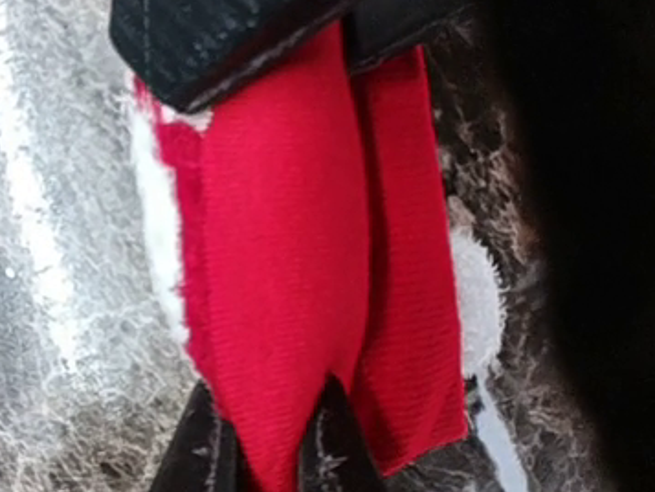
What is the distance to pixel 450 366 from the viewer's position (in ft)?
0.32

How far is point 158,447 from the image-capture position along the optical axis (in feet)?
0.33

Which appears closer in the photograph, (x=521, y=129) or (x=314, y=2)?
(x=314, y=2)

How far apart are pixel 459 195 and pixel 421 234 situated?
1.6cm

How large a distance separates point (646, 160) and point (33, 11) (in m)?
0.12

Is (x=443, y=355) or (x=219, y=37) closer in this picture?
(x=219, y=37)

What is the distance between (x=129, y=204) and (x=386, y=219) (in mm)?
41

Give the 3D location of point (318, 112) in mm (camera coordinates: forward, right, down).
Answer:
(75, -1, -16)

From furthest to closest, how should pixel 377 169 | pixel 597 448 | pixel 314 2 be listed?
pixel 597 448 > pixel 377 169 > pixel 314 2

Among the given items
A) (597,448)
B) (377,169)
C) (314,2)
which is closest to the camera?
(314,2)

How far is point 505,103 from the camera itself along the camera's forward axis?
107 millimetres

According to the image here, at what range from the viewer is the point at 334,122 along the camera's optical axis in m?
0.08

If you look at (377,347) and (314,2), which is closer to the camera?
(314,2)

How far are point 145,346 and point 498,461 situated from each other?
0.07 metres

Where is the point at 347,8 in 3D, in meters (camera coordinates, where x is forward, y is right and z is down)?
(0.060, 0.002, -0.024)

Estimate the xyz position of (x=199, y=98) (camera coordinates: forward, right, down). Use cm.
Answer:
(7.1, -1.5, -1.7)

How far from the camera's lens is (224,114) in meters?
0.07

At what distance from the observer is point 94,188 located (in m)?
0.10

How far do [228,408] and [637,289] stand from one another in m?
0.09

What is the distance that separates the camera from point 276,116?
0.07m

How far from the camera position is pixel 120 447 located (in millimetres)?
100

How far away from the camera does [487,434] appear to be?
0.11 metres

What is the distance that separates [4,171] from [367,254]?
61 mm
